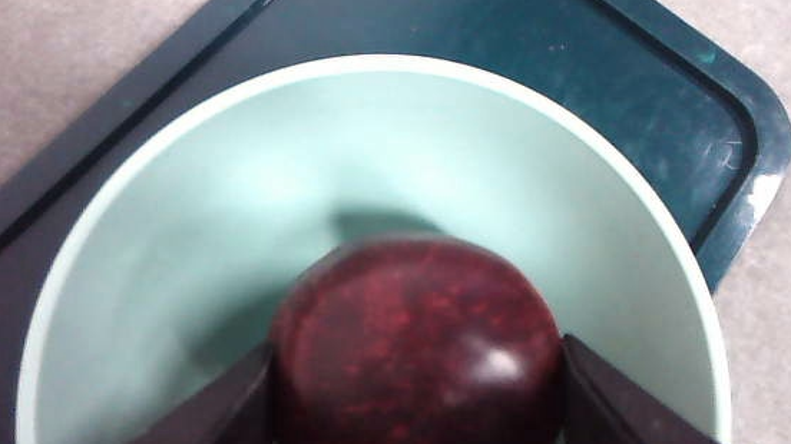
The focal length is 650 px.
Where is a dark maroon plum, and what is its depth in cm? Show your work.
Location: (417, 404)
Opposite edges: (276, 388), (558, 378)
Apparent size = sqrt((558 - 276)**2 + (388 - 378)**2) = 282 px
True size ~ 4.6 cm
Depth = focal length * true size / apparent size = 650 * 4.6 / 282 = 10.6 cm
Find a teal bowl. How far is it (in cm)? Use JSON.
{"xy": [315, 156], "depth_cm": 14.8}
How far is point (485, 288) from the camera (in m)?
0.11
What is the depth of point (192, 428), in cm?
8.9
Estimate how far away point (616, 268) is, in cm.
13.8
